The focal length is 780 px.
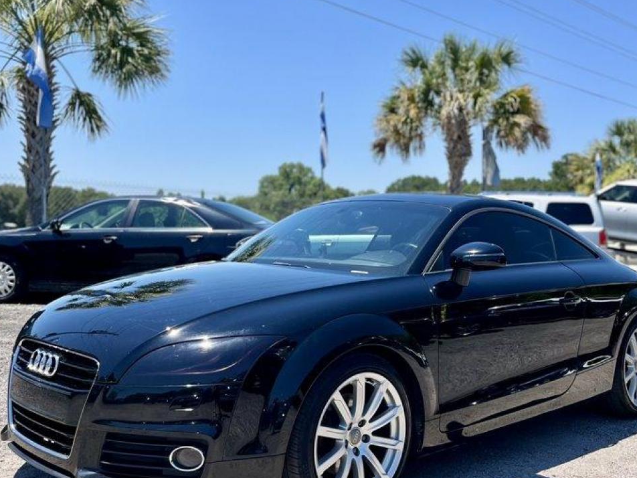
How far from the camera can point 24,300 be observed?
10.2 m

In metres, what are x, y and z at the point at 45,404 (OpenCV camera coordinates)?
(-1.16, 0.70, 3.30)

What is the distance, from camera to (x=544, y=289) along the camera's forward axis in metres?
4.46

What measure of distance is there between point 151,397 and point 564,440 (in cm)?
280

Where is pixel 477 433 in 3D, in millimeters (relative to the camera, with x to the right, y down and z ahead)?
(811, 991, 3966)

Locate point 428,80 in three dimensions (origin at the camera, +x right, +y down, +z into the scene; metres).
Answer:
(3.12, -4.48, 21.88)

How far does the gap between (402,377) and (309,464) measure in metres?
0.67

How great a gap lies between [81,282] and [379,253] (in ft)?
21.5

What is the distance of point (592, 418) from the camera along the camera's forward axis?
17.2 ft

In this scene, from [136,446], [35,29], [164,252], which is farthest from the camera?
[35,29]

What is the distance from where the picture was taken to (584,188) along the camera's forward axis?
34.9 meters

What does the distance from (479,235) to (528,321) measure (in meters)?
0.55

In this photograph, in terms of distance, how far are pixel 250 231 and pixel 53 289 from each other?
2.71 metres

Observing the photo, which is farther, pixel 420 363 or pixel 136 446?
pixel 420 363

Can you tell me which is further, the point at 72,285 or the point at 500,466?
the point at 72,285

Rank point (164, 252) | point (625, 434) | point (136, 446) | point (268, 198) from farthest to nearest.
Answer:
point (268, 198) > point (164, 252) > point (625, 434) > point (136, 446)

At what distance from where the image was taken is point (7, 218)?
47.8 ft

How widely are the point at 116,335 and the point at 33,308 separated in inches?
272

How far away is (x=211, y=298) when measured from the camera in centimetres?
350

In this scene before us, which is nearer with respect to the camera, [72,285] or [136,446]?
[136,446]

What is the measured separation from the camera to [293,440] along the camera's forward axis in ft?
10.2

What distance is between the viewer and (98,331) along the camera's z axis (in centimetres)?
332

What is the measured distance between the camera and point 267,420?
10.0 feet
